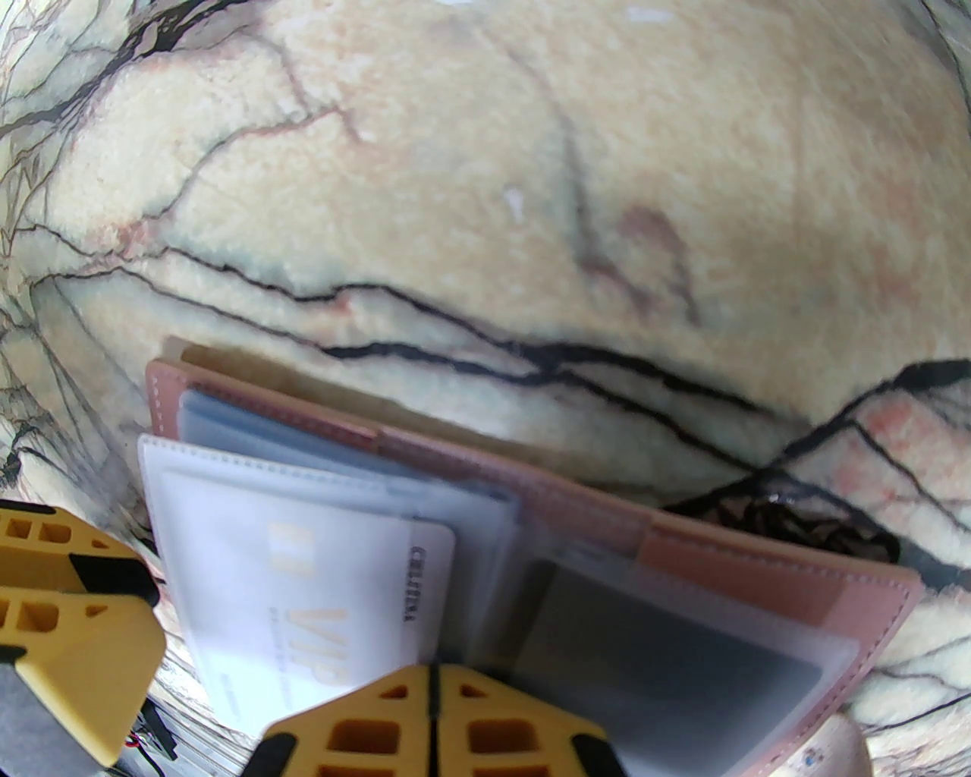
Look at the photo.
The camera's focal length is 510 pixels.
In the gripper frame, how far must I translate up or down so I'm aligned with the card holder @ x=793, y=581? Roughly is fine.
up by 3 centimetres
Exercise: find the lateral displacement from the fingertips to the card holder @ x=793, y=581. Roughly is fine.
right by 5 centimetres
